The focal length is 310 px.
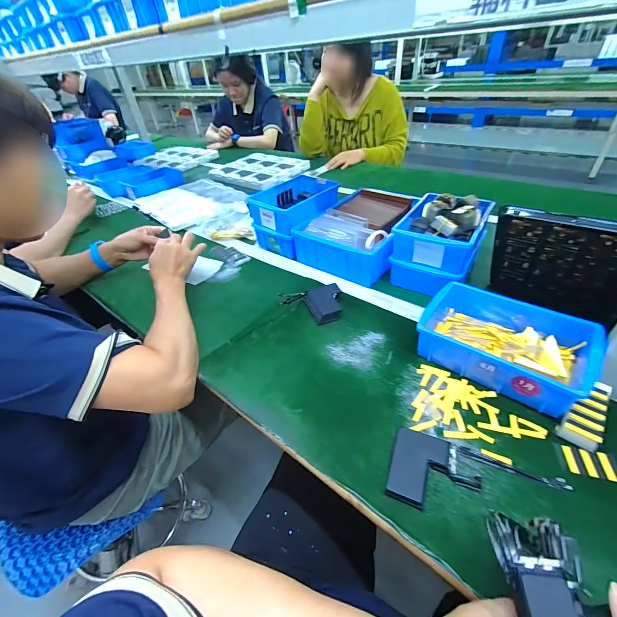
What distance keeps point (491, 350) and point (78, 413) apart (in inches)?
21.43

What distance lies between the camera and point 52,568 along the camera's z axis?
2.014 ft

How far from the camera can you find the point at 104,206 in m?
1.109

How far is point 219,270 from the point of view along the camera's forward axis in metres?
0.721

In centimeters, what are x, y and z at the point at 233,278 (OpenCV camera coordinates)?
(-16.9, -6.8, 69.1)

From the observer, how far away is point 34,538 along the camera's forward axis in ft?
2.044

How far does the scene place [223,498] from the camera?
3.372ft

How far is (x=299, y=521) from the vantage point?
440 mm

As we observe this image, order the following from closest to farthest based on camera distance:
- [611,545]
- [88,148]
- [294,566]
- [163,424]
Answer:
[611,545], [294,566], [163,424], [88,148]

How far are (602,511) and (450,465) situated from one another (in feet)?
0.481

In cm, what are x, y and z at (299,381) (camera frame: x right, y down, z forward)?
(-1.3, 10.7, 44.8)

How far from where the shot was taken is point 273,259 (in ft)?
2.414

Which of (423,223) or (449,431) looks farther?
(423,223)

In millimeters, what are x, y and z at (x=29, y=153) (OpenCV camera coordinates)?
(-369, -205, 405)

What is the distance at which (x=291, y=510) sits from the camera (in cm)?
45.6

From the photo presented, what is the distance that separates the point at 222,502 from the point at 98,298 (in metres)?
0.779

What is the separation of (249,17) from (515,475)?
2.369 ft

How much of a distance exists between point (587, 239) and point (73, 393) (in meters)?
0.647

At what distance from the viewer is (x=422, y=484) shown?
0.321 meters

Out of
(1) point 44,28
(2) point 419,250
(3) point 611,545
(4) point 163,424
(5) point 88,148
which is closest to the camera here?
(3) point 611,545

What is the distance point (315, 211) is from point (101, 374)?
0.544m

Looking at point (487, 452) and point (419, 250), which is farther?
point (419, 250)

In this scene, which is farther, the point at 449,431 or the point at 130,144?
the point at 130,144
